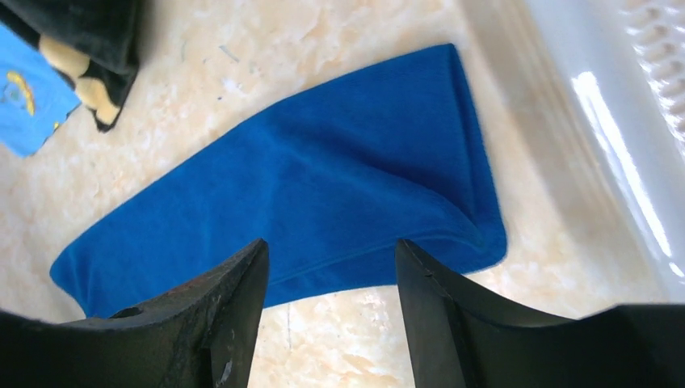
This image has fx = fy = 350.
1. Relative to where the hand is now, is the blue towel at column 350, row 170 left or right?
From what I can see, right.
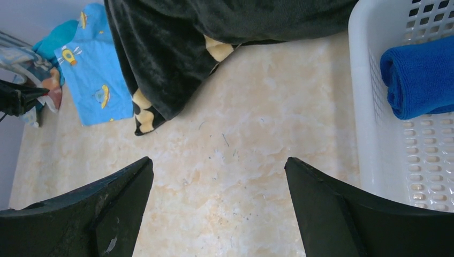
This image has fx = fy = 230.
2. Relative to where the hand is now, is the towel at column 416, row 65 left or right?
From what I can see, right.
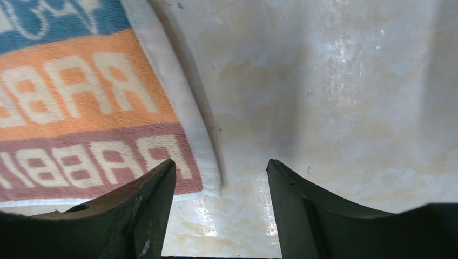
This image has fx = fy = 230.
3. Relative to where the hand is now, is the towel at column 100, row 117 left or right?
From what I can see, left.
